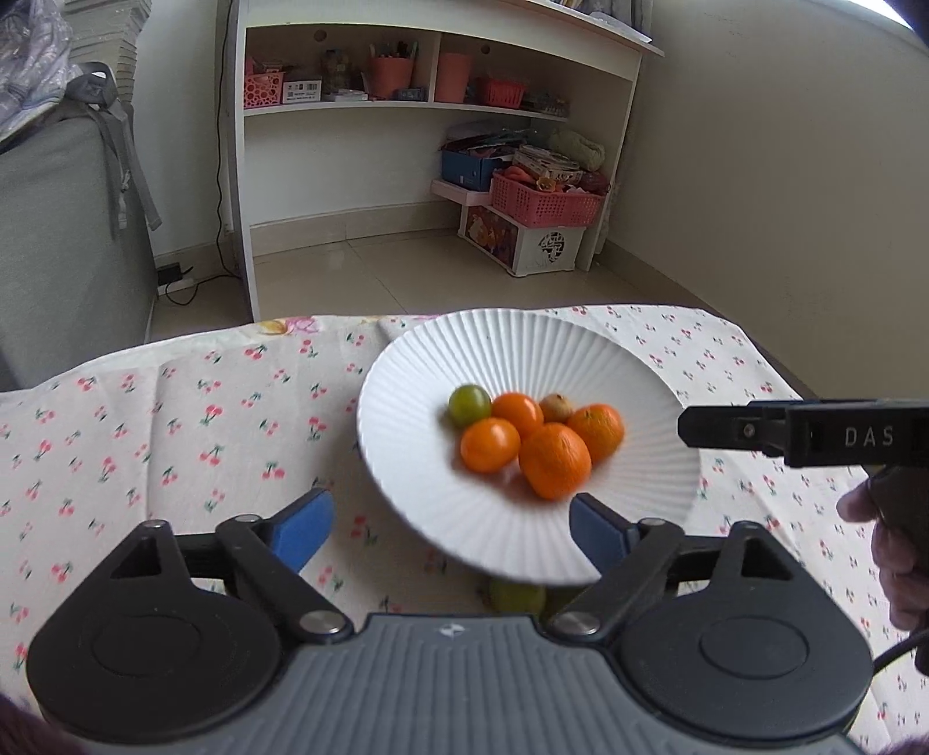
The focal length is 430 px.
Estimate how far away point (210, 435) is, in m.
0.248
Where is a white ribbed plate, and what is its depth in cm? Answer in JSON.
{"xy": [492, 522], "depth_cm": 21.2}
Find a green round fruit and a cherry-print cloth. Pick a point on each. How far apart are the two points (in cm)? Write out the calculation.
Green round fruit: pixel (469, 405), depth ≈ 25.7 cm
Cherry-print cloth: pixel (191, 431), depth ≈ 24.7 cm
Offset across the image ≈ 18.1 cm
Depth offset = 25.7 - 24.7 = 1.0 cm
Distance = sqrt(offset across the image^2 + depth offset^2) = sqrt(18.1^2 + 1.0^2) = 18.1 cm
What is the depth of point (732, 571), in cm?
6.6
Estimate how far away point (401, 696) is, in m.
0.046
